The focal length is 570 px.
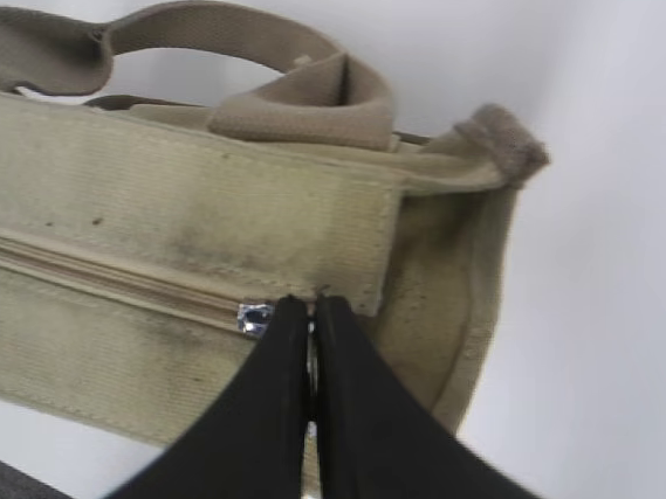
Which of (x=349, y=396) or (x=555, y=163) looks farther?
(x=555, y=163)

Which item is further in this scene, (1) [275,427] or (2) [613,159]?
(2) [613,159]

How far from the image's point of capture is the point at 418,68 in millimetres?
312

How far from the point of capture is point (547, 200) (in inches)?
12.32

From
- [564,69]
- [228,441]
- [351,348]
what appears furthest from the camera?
[564,69]

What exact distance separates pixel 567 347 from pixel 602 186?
0.296 feet

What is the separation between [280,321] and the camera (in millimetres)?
106

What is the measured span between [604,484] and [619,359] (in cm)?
7.3

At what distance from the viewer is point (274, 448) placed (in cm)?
7.1

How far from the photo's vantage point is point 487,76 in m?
0.307

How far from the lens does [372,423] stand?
0.076 meters

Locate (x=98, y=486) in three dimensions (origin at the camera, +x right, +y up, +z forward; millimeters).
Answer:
(-156, -158, 389)

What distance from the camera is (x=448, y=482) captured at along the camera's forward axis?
2.48 inches

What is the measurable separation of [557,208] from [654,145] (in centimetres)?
5.6

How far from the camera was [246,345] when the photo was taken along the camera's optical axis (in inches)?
5.52

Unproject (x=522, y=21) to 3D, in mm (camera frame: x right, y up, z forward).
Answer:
(99, 119, 299)

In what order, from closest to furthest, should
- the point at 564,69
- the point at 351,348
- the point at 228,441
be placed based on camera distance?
the point at 228,441 < the point at 351,348 < the point at 564,69

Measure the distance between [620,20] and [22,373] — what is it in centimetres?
30.5

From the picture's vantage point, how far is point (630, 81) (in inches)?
11.64

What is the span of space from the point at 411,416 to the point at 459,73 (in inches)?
10.44

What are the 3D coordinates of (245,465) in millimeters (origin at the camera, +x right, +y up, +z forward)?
(-10, -25, 67)

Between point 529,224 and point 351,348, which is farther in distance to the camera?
point 529,224

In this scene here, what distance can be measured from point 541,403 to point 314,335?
26.7 cm
